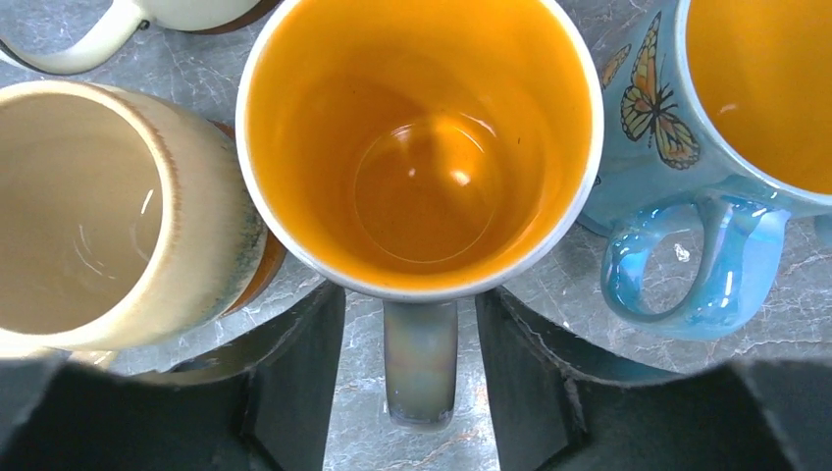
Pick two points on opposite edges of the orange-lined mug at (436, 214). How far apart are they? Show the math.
Real size: about 7.3 cm
Edges: (262, 214), (577, 214)
Size in pixels = 577 - 262 = 315 px
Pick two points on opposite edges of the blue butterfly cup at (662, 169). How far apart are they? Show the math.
Real size: about 8.5 cm
Edges: (604, 89), (760, 306)
Size in pixels = sqrt((760 - 604)^2 + (306 - 89)^2) = 267 px
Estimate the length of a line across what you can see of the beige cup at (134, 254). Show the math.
Real size: about 8.7 cm
Edges: (134, 92), (134, 345)
Size in pixels = 345 - 92 = 253 px
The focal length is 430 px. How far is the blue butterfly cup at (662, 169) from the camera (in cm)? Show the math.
Distance from the camera = focal length * real size / size in pixels = 430 * 8.5 / 267 = 13.7 cm
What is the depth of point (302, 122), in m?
0.126
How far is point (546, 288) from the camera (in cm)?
22.1
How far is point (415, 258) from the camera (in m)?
0.176
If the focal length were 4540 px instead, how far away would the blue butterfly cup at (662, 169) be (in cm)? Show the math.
Distance from the camera = focal length * real size / size in pixels = 4540 * 8.5 / 267 = 144.5 cm
